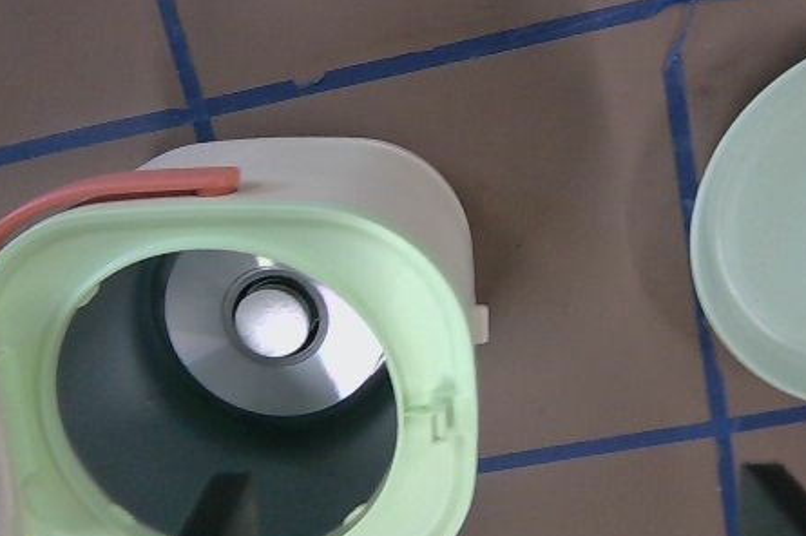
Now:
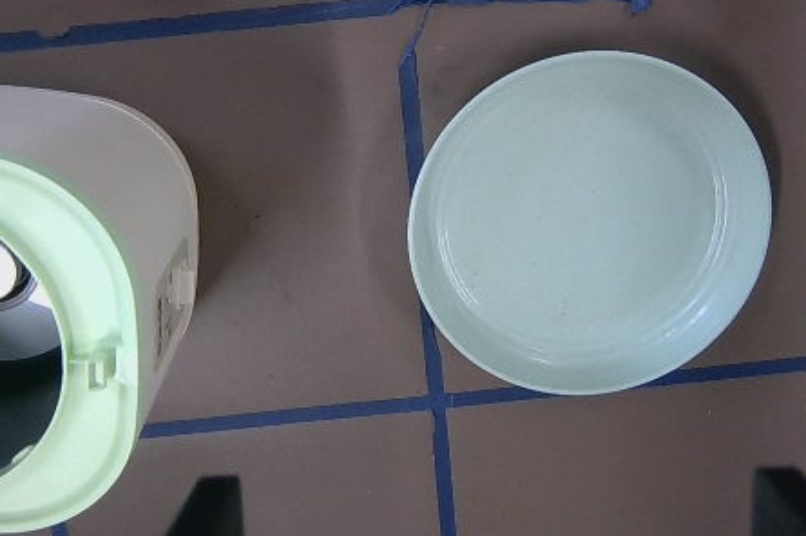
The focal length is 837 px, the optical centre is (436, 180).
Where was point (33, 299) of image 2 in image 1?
[321, 351]
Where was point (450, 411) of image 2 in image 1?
[735, 437]
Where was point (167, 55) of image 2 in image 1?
[421, 88]
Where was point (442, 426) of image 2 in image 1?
[728, 454]
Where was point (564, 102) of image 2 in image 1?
out of view
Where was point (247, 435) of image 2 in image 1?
[521, 474]
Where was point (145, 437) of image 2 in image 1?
hidden
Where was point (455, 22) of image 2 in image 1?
[723, 17]
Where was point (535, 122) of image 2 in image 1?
out of view
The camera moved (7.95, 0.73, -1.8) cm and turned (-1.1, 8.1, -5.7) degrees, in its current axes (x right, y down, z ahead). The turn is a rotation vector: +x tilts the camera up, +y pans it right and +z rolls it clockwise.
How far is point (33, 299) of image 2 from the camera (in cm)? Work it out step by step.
Same point in image 1: (321, 351)
Lens distortion: small
Without the rotation = (321, 351) rotated by (1.1, -8.1, 5.7) degrees = (182, 321)
Parallax in x = 182 - 33 = 149 px
Pixels from centre = 182 - 436 = -254 px
Depth = (focal length * move right - pixels from centre * move ahead) / parallax = (837 * 7.95 - (-254) * (-1.8)) / 149 = (6654.15 - 457.2) / 149 = 6196.95 / 149 = 41.6 cm
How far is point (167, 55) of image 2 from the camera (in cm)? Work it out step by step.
Same point in image 1: (421, 88)
Lens distortion: small
Without the rotation = (421, 88) rotated by (1.1, -8.1, 5.7) degrees = (312, 64)
Parallax in x = 312 - 167 = 145 px
Pixels from centre = 312 - 436 = -124 px
Depth = (focal length * move right - pixels from centre * move ahead) / parallax = (837 * 7.95 - (-124) * (-1.8)) / 145 = (6654.15 - 223.2) / 145 = 6430.95 / 145 = 44.4 cm
